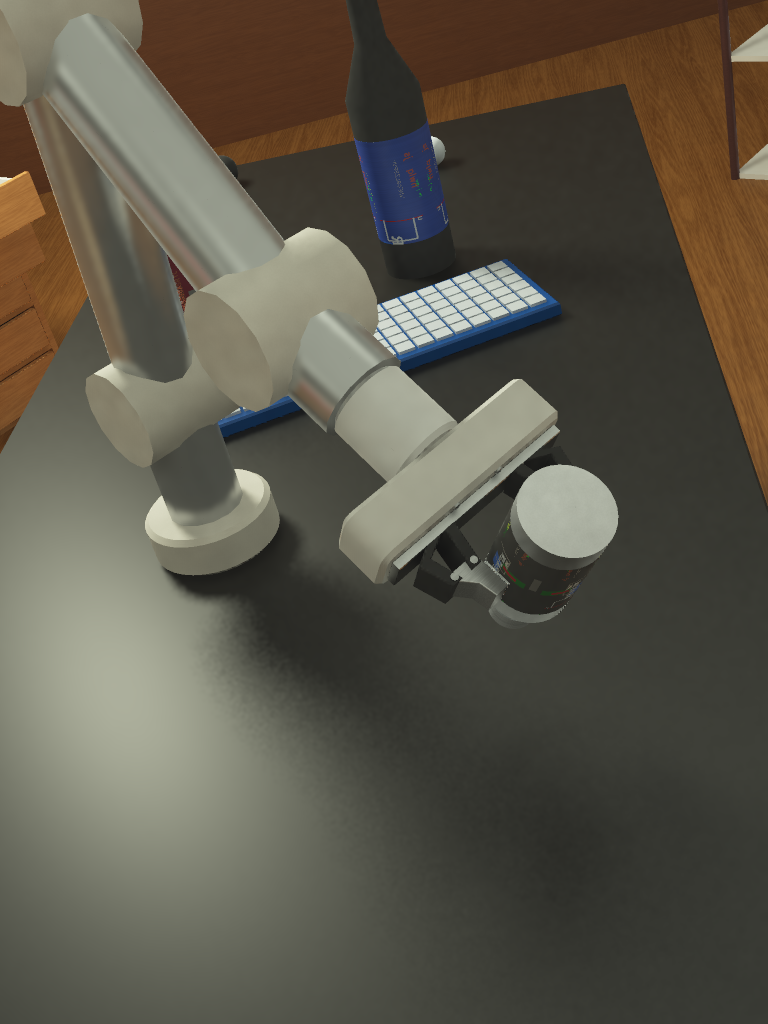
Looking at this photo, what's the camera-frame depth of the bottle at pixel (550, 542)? It's about 628 millimetres away.
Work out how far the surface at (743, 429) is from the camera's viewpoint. Close to 2090 millimetres.
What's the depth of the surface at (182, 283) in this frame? Looks like 1242 millimetres.
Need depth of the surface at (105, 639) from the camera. 931 millimetres.
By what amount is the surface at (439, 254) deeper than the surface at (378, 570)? Looks like 639 millimetres.
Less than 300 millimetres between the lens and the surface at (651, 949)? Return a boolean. False
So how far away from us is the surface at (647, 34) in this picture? Looks like 3956 millimetres.
